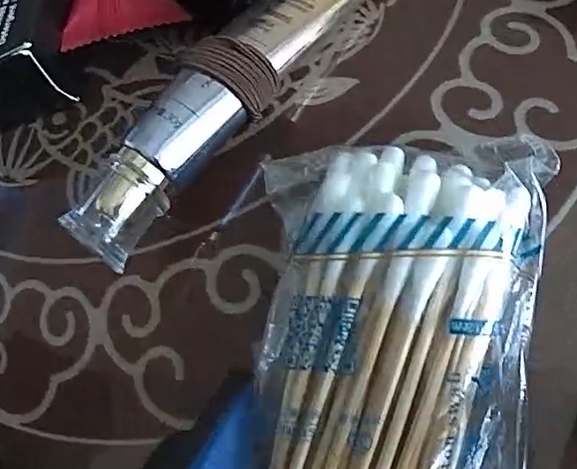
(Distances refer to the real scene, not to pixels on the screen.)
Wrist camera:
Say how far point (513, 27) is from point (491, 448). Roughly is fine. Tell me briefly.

Approximately 12 cm.

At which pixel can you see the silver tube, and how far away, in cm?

(237, 74), 14 cm

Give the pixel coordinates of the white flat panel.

This image doesn't seem to have a white flat panel in it.

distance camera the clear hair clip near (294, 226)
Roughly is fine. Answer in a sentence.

I'd need a view that shows the clear hair clip, and this one doesn't.

